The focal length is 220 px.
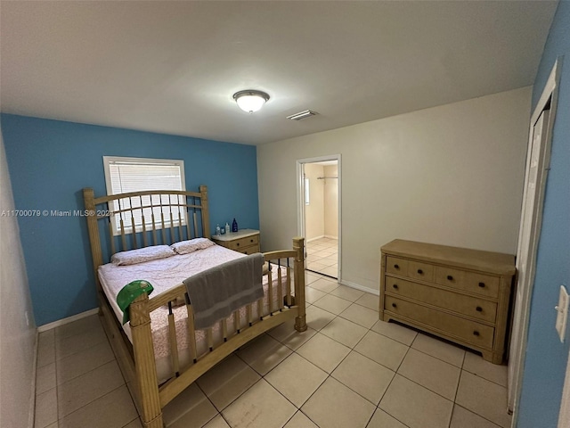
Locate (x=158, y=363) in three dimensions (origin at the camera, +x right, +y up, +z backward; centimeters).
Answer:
(-83, -98, -145)

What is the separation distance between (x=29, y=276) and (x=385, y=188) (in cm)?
415

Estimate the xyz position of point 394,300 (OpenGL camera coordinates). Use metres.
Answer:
(1.19, -0.95, -2.42)

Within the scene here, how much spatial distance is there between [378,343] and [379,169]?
1.98 meters

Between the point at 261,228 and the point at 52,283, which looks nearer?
the point at 52,283

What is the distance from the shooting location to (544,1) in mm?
995

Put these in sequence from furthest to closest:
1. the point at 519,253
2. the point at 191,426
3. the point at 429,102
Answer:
the point at 429,102
the point at 519,253
the point at 191,426

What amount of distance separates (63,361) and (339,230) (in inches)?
131

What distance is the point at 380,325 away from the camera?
95.9 inches

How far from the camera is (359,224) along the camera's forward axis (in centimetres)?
312

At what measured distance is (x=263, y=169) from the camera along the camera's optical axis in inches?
173

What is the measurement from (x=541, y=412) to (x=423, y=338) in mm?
1602

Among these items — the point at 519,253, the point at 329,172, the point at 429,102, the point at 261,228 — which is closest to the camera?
the point at 519,253

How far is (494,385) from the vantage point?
1667 millimetres

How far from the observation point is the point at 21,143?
2.27m

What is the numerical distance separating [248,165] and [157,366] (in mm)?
3516

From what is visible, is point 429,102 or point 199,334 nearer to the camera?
point 199,334

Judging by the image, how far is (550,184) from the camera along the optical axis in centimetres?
95

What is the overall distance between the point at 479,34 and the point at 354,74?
0.69m

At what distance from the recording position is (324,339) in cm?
224

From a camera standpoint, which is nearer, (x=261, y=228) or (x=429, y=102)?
(x=429, y=102)

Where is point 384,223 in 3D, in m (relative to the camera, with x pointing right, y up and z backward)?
(1.29, -0.12, -2.88)

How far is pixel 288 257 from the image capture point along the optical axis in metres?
2.22
